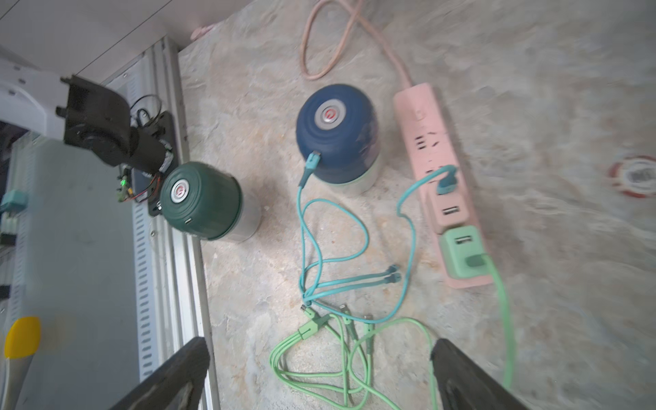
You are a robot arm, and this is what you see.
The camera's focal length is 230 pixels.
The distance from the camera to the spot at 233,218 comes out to 0.296 metres.
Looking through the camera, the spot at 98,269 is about 0.448 metres away.
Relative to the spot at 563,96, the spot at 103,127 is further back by 0.055 metres.
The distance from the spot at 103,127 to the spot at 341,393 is 0.453 metres.
